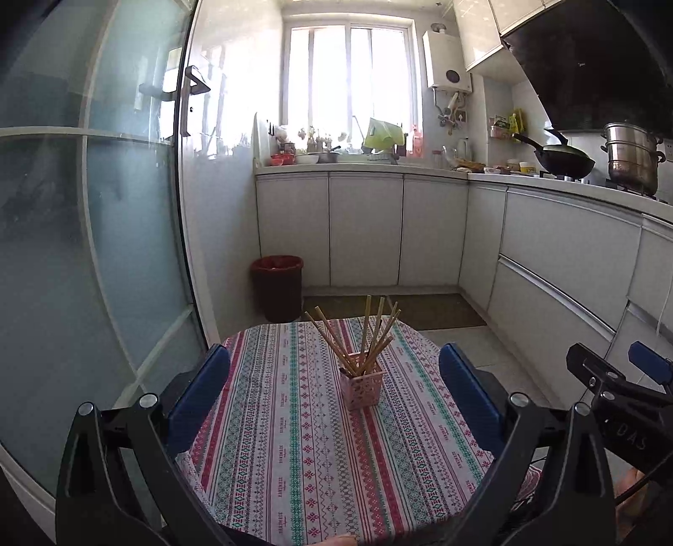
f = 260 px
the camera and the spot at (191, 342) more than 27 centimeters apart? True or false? True.
